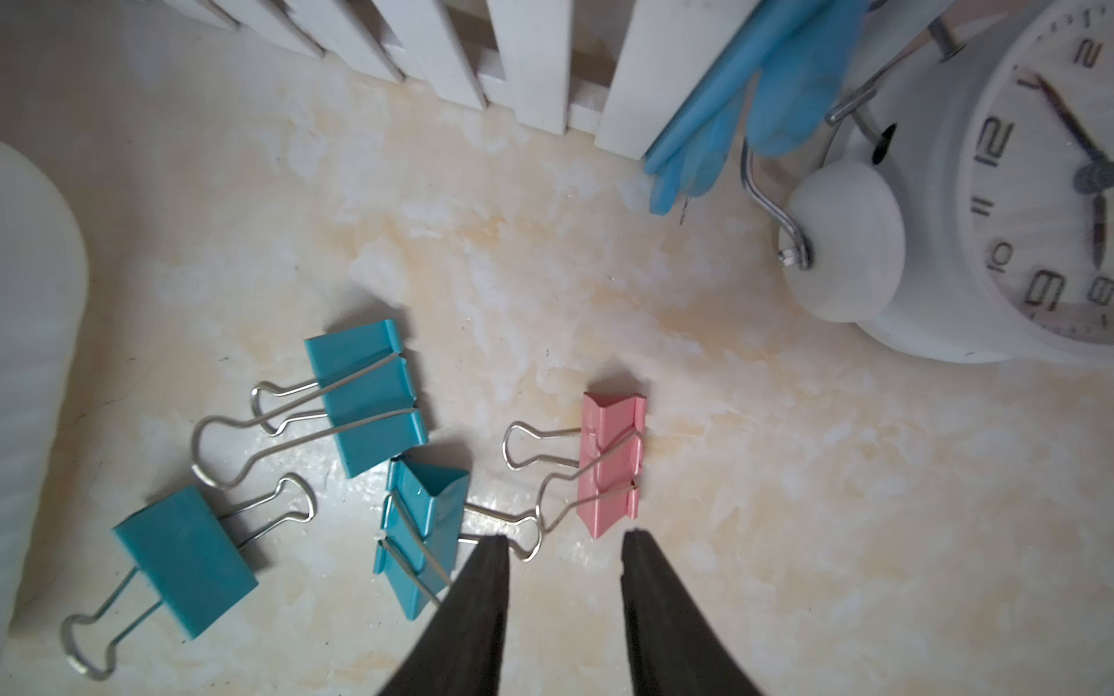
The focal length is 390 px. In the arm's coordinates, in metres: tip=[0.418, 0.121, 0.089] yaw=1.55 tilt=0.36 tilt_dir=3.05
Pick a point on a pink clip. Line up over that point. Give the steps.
Pink clip: pixel (608, 464)
Spot straight below the gripper: (557, 448)
Error right in the image ≈ 0.020 m
Error up in the image ≈ 0.000 m
Image right, in the arm's axes = (cos(yaw), sin(yaw)) = (cos(1.55), sin(1.55)) = (0.021, 1.000)
Image up, in the arm's axes = (-sin(yaw), cos(yaw)) = (-1.000, 0.021)
Move = error right · image right + error up · image up = 0.020 · (0.021, 1.000) + 0.000 · (-1.000, 0.021) = (0.000, 0.020) m
Target = tip + move = (0.418, 0.121) + (0.000, 0.020) = (0.418, 0.141) m
Length of the move = √(0.000² + 0.020²) = 0.02000 m
Lined up before moving (within 0.02 m)? 0.02000 ≥ 0.02, so no
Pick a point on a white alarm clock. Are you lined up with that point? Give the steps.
White alarm clock: pixel (994, 211)
Spot straight below the gripper: (557, 448)
Error right in the image ≈ 0.125 m
Error up in the image ≈ 0.085 m
Image right, in the arm's axes = (cos(yaw), sin(yaw)) = (cos(1.55), sin(1.55)) = (0.021, 1.000)
Image up, in the arm's axes = (-sin(yaw), cos(yaw)) = (-1.000, 0.021)
Move = error right · image right + error up · image up = 0.125 · (0.021, 1.000) + 0.085 · (-1.000, 0.021) = (-0.082, 0.127) m
Target = tip + move = (0.418, 0.121) + (-0.082, 0.127) = (0.336, 0.248) m
Length of the move = √((-0.082)² + 0.127²) = 0.151 m
Lined up (within 0.02 m)? 0.151 ≥ 0.02, so no
